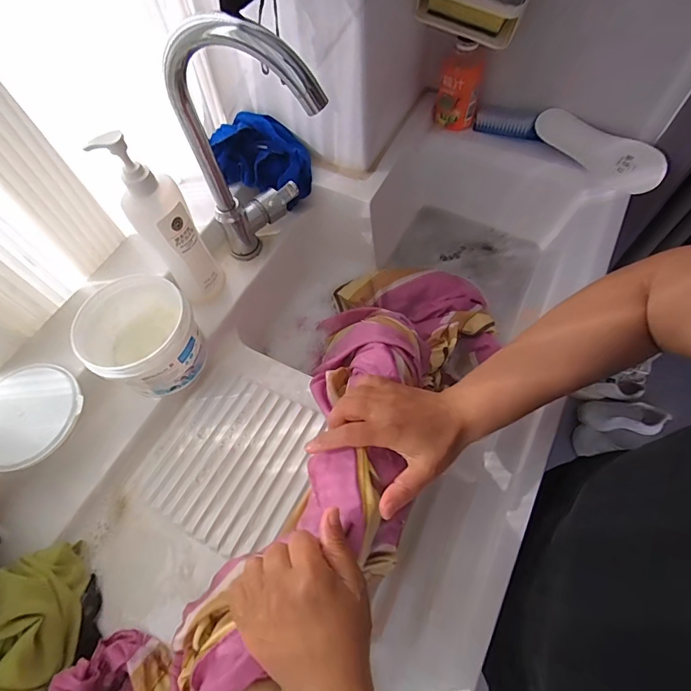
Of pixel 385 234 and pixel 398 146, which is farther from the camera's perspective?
pixel 385 234

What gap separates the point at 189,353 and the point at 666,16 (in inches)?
30.70

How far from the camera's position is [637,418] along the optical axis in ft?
4.440

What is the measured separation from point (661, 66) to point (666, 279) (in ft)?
1.846

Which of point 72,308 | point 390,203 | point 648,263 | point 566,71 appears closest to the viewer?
point 648,263

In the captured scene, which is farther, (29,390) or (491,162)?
(491,162)

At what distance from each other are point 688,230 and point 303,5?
110.1cm

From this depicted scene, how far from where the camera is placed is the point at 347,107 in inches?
23.23

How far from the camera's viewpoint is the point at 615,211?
652 mm

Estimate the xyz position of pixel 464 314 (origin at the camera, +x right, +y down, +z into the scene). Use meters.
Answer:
(0.195, -0.051, 0.672)

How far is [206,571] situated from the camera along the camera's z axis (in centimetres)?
43.8

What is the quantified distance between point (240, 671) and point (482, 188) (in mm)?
766

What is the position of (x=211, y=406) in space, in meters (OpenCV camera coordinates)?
(-0.174, 0.079, 0.539)

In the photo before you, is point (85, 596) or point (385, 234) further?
point (385, 234)

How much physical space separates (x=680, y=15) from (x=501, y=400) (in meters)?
0.622

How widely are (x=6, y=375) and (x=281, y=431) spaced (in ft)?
1.179

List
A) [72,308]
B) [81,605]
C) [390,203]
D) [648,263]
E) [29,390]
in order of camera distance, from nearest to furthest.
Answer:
1. [648,263]
2. [81,605]
3. [29,390]
4. [72,308]
5. [390,203]

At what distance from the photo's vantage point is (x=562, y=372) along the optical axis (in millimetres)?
363

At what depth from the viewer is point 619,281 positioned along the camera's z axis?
360 mm

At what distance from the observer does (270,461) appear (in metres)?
0.493

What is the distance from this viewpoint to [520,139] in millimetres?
682

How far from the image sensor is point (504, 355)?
0.393 m

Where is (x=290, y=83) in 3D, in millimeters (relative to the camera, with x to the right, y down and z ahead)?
(-50, -236, 372)
